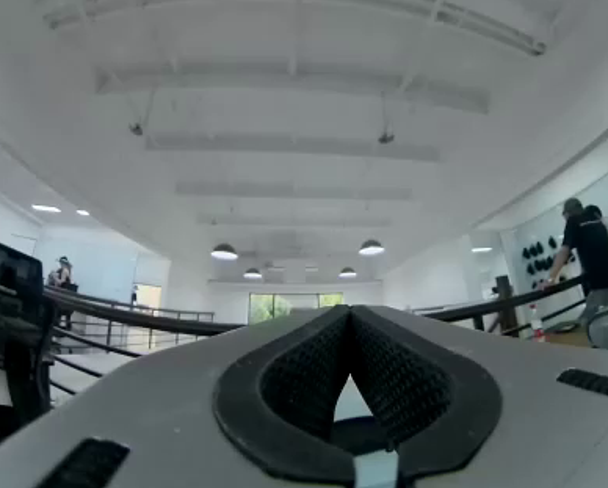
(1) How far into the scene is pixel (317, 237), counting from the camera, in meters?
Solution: I'd estimate 6.447 meters.
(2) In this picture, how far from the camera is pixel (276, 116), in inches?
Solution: The depth is 122.3 inches.
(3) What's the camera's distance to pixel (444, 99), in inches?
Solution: Around 96.9 inches.
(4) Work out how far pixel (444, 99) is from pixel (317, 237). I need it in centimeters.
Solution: I get 462.1 centimeters.
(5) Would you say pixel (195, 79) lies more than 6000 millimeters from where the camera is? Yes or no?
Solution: No.
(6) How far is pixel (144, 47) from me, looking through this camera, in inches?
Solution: Around 77.2 inches.
